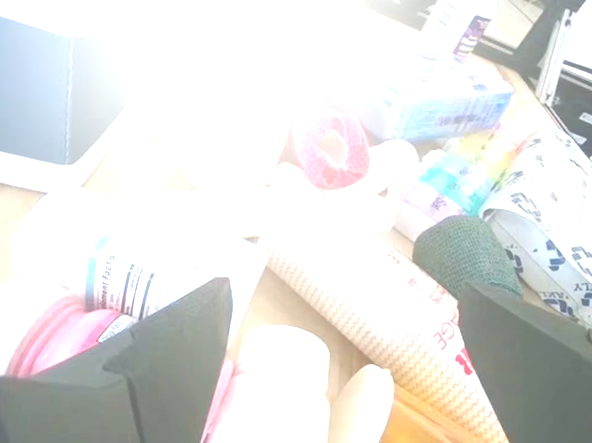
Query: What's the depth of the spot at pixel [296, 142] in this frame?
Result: 223 millimeters
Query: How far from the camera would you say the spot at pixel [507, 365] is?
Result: 82 millimeters
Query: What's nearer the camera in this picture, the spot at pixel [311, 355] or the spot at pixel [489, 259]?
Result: The spot at pixel [311, 355]
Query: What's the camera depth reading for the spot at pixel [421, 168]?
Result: 295 millimeters
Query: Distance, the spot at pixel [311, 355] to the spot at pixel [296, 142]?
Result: 118 millimeters
